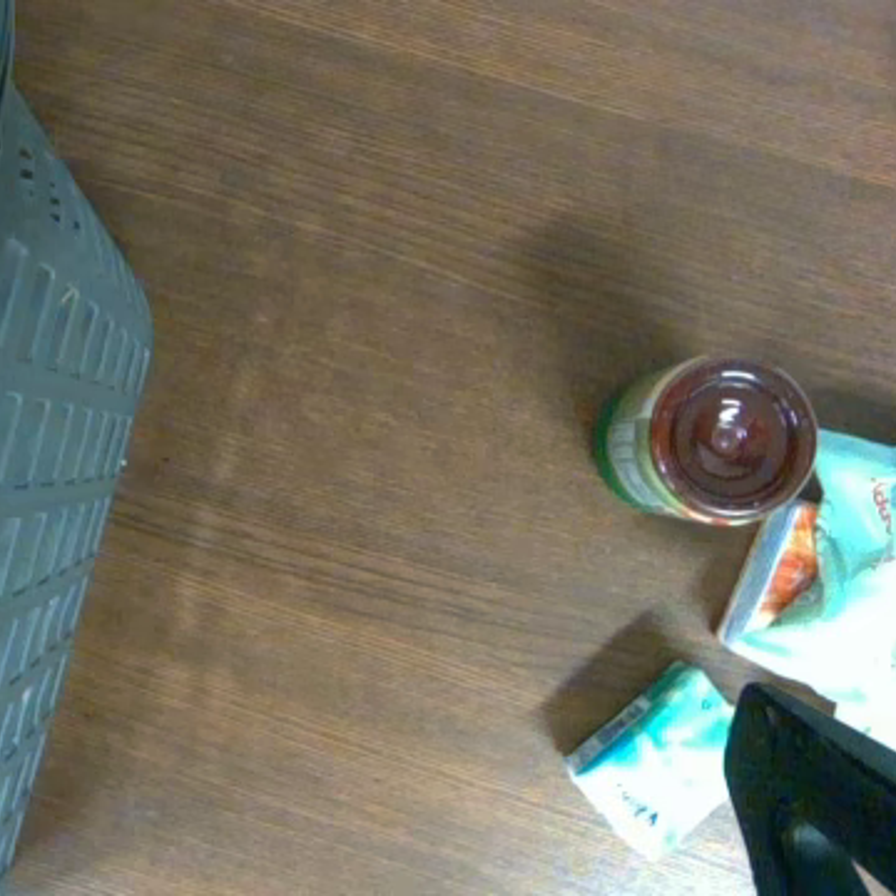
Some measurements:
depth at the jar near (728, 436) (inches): 12.3
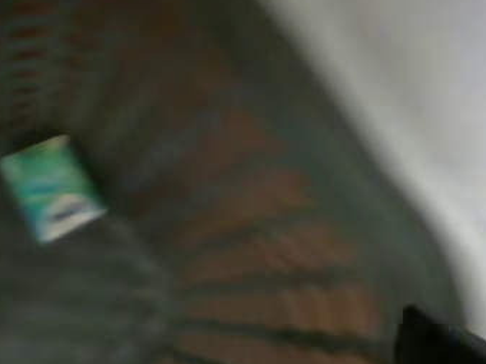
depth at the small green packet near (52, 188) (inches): 15.3
